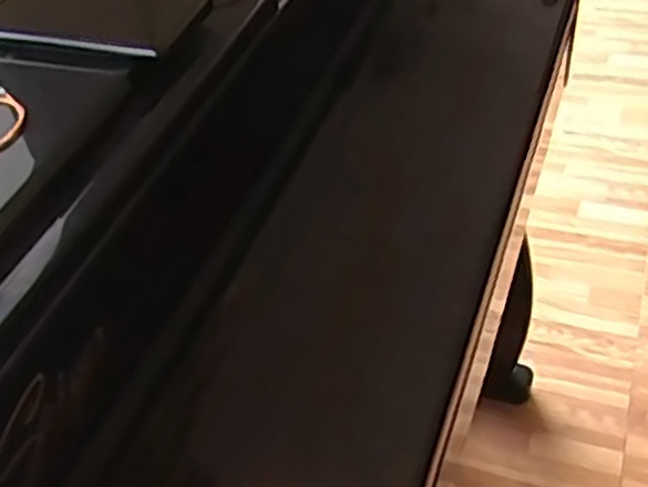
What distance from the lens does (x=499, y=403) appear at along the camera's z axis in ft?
4.363

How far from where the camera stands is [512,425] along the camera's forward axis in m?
1.320

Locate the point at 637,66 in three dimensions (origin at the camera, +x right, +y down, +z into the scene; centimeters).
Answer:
(77.8, -43.8, 194.5)

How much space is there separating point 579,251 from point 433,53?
0.749 metres

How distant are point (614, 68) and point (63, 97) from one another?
1.630 metres

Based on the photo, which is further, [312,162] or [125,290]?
[125,290]

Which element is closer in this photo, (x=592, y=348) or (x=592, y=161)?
(x=592, y=348)

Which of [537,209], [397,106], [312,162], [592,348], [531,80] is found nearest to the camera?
[531,80]

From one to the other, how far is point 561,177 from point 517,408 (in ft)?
2.079

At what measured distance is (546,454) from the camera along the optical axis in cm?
127.7

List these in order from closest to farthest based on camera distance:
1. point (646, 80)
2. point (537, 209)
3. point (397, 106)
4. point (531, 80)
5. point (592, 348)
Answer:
point (531, 80) → point (397, 106) → point (592, 348) → point (537, 209) → point (646, 80)

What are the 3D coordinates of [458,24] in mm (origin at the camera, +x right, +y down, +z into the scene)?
(158, -258, 918)

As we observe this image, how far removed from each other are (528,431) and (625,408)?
0.167 m

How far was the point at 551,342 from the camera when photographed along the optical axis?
1.423 m

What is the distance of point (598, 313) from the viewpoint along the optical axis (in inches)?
57.62

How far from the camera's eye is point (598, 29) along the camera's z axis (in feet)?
6.871

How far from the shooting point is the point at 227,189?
4.261ft

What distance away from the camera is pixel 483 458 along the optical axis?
1294mm

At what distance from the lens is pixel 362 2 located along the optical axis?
0.952 meters

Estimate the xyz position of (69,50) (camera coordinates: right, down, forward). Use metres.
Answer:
(-0.172, -0.130, 0.514)

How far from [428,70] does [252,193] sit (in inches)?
16.42

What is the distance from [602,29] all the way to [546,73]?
1314 millimetres

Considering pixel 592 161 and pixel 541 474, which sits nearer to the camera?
pixel 541 474
